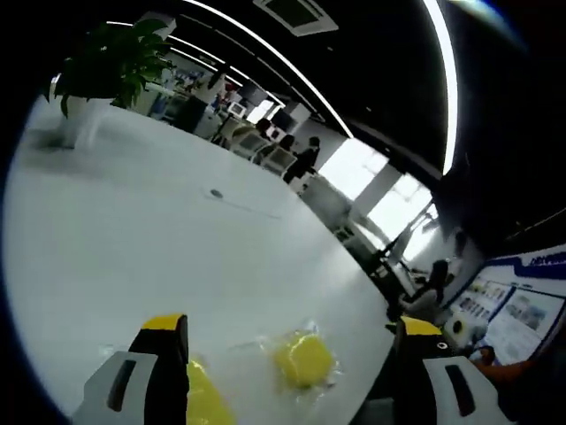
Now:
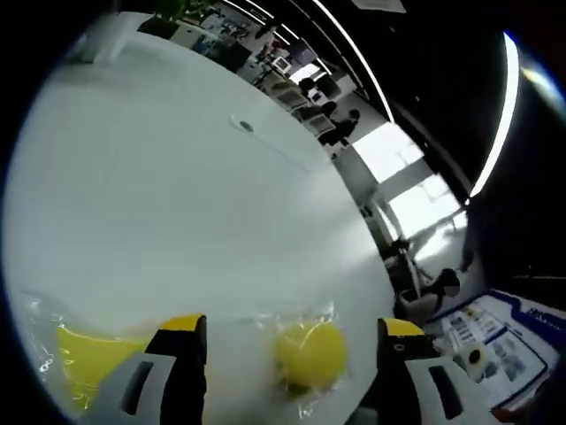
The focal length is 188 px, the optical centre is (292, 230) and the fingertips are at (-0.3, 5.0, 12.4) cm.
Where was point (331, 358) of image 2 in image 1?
[317, 359]
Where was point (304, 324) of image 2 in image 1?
[293, 339]
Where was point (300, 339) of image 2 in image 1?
[289, 351]
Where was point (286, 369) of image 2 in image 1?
[284, 376]
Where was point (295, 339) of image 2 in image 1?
[286, 351]
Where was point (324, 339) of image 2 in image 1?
[309, 348]
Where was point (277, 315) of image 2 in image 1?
[272, 337]
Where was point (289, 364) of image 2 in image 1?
[285, 371]
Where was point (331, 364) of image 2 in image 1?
[319, 364]
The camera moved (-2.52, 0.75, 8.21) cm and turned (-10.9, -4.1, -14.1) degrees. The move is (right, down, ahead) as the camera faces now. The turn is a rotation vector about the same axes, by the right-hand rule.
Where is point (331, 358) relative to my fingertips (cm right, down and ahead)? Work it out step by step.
Match in image 1: (317, 359)
Lens distortion: too large to triangulate
Depth ≈ 16.1 cm
Right of the camera ≈ 4.0 cm
Down from the camera ≈ 13.3 cm
Offset = (right, down, depth) - fingertips = (4.0, 13.3, 16.1) - (-0.3, 5.0, 12.4) = (4.3, 8.3, 3.7) cm
Would the fingertips close on that exact spot? no
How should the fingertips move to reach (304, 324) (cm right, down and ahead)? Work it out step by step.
Match in image 1: (293, 339)
Lens distortion: too large to triangulate
Depth ≈ 17.8 cm
Right of the camera ≈ 1.2 cm
Down from the camera ≈ 9.7 cm
Offset = (right, down, depth) - fingertips = (1.2, 9.7, 17.8) - (-0.3, 5.0, 12.4) = (1.5, 4.7, 5.4) cm
Would the fingertips close on that exact spot? no
